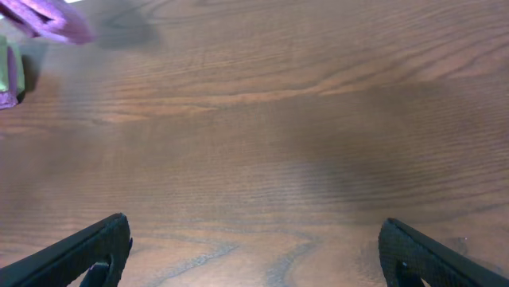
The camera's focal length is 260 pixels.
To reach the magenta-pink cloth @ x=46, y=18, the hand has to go left.
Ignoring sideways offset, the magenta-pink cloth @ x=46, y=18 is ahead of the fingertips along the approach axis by 287 millimeters.
